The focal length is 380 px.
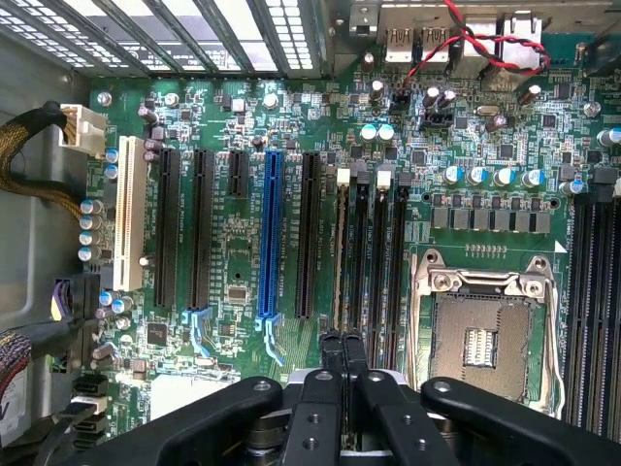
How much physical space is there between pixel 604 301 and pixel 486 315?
0.194 feet

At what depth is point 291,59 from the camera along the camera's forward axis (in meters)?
0.190

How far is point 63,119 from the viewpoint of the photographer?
0.603 ft

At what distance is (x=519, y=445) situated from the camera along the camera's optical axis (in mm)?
83

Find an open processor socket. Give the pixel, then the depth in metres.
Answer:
(480,340), 0.203 metres

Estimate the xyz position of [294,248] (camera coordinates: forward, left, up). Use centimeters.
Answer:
(21.5, 0.9, -0.6)

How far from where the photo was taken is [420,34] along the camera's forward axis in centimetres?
19.2

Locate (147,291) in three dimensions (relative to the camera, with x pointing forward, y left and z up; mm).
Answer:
(224, 96, -32)

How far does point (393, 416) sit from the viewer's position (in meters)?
0.086

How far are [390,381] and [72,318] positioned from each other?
0.153 meters

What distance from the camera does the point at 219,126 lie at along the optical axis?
218 mm

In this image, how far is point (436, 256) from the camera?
8.13 inches

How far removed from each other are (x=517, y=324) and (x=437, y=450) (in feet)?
0.507

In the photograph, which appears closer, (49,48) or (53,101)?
(49,48)

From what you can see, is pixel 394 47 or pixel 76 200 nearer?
pixel 394 47

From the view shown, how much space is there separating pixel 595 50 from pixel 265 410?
0.229 metres

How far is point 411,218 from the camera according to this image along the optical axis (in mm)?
208
